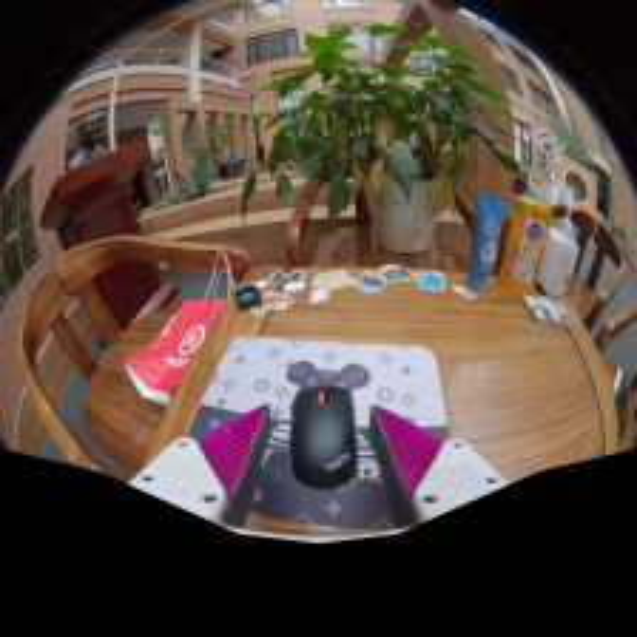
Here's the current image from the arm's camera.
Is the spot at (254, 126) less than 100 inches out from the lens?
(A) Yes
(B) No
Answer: (B)
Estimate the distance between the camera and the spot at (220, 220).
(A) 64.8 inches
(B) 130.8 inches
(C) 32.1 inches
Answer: (A)
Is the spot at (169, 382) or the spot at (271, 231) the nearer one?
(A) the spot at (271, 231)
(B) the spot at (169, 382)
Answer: (B)
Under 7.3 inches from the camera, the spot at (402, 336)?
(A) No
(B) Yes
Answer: (A)
